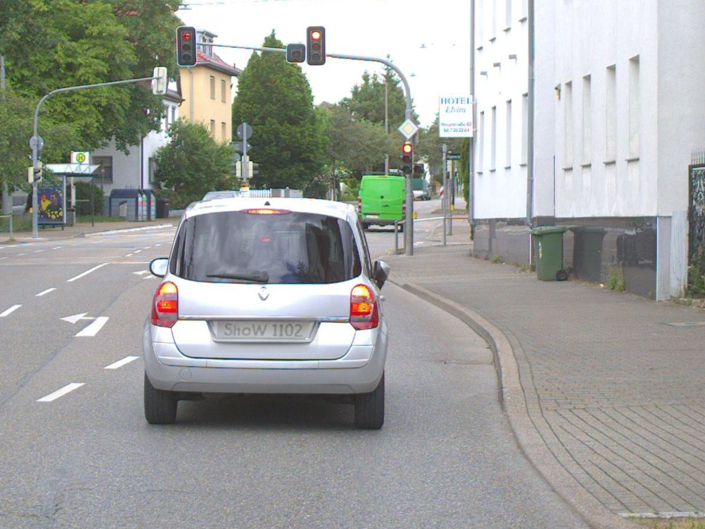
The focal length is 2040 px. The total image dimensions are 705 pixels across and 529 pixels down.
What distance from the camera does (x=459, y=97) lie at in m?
48.9

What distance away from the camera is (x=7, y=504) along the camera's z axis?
34.0ft

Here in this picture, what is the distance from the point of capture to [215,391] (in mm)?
13184

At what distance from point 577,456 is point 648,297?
672 inches

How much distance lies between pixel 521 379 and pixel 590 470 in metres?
5.05

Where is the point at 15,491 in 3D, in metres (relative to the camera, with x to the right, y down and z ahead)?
(-1.80, 1.21, 10.85)

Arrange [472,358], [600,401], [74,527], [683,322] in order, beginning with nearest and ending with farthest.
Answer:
[74,527] < [600,401] < [472,358] < [683,322]

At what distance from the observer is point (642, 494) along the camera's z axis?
434 inches

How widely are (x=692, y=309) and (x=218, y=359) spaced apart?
14392 mm

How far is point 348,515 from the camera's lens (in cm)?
1024

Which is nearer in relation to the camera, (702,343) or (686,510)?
(686,510)

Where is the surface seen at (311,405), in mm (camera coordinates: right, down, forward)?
(-280, 948, 13842)

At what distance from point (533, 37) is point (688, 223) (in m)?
15.1

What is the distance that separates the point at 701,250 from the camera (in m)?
27.5

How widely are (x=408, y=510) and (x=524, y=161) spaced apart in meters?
34.0

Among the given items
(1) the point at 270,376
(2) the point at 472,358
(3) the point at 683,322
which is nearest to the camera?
(1) the point at 270,376

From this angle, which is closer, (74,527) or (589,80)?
(74,527)

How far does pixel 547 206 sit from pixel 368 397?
27279 mm

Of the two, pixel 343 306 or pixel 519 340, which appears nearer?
pixel 343 306

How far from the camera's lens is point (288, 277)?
43.2 ft

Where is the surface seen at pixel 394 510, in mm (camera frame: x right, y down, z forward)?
(212, 1245, 10439)

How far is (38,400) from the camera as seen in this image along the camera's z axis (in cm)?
1578

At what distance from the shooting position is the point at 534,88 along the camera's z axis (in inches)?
1668
